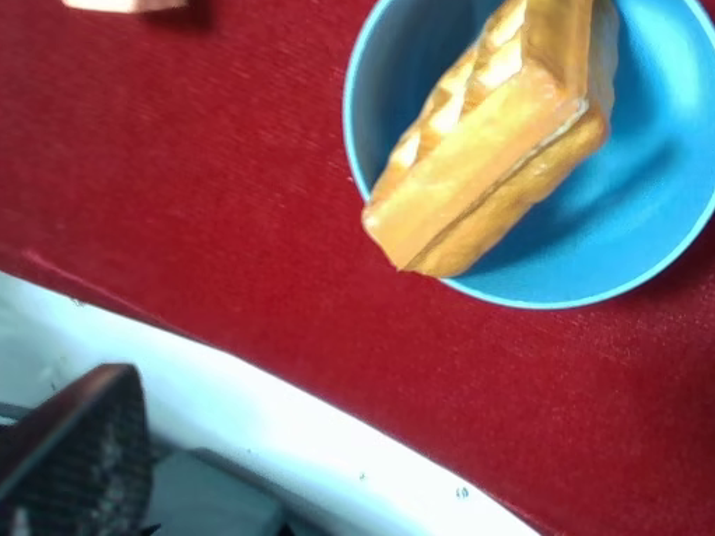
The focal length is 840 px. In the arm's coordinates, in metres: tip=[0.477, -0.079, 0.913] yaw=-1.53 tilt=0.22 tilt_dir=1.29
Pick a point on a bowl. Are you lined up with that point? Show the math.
Bowl: pixel (631, 207)
Going straight down, the gripper lands at: (543, 188)
Error right in the picture ≈ 0.025 m
Error up in the picture ≈ -0.024 m
Picture right, in the arm's axes = (cos(yaw), sin(yaw)) = (cos(-1.53), sin(-1.53)) = (0.041, -0.999)
Picture up, in the arm's axes = (-sin(yaw), cos(yaw)) = (0.999, 0.041)
Move = error right × picture right + error up × picture up = 0.025 × (0.041, -0.999) + (-0.024) × (0.999, 0.041) = (-0.023, -0.026) m
New position = tip + move = (0.477, -0.079) + (-0.023, -0.026) = (0.454, -0.105) m
Length of the move = √((-0.023)² + (-0.026)²) = 0.035 m
Lined up (within 0.02 m)? 0.035 ≥ 0.02, so no
